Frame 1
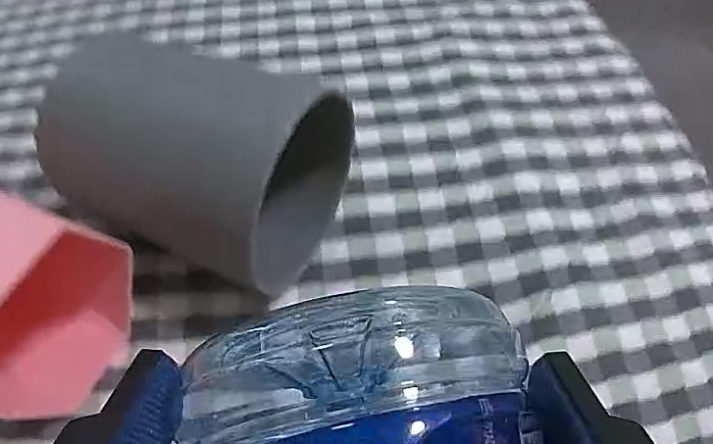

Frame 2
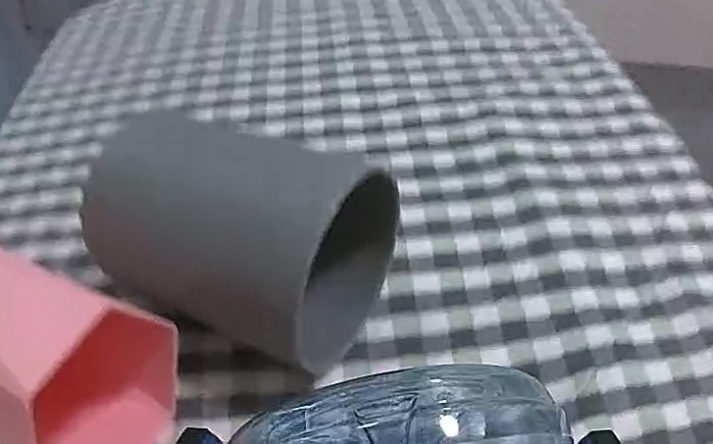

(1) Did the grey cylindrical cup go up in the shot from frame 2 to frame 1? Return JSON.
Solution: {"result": "yes"}
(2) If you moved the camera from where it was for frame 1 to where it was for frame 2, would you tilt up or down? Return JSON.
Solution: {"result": "up"}
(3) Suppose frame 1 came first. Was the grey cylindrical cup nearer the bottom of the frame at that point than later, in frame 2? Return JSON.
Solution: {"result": "no"}
